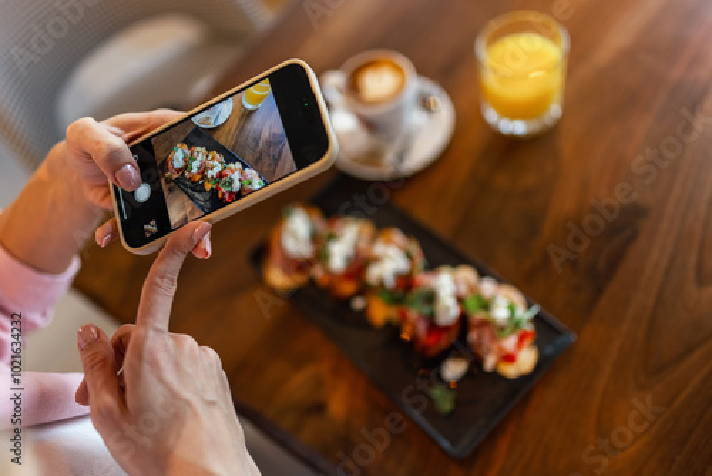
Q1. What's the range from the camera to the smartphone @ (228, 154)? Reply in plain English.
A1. The smartphone @ (228, 154) appears at a camera distance of 22.1 inches.

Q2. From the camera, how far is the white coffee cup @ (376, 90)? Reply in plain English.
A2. Relative to the camera, the white coffee cup @ (376, 90) sits at a depth of 33.7 inches.

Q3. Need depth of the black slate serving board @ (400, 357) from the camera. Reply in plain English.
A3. The distance between the camera and the black slate serving board @ (400, 357) comes out to 30.3 inches.

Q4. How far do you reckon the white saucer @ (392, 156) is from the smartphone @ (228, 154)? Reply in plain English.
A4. Going straight from the white saucer @ (392, 156) to the smartphone @ (228, 154) covers 13.5 inches.

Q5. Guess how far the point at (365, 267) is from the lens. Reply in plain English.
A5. The camera sees the point at (365, 267) at a depth of 31.7 inches.

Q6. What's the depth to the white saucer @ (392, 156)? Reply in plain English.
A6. Looking through the camera, the white saucer @ (392, 156) is about 34.7 inches away.

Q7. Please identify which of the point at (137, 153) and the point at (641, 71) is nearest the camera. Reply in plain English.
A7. Checking the point at (137, 153) against the point at (641, 71), the one with less depth is the point at (137, 153).

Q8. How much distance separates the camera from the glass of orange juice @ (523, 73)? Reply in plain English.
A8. From the lens, the glass of orange juice @ (523, 73) is about 31.6 inches away.

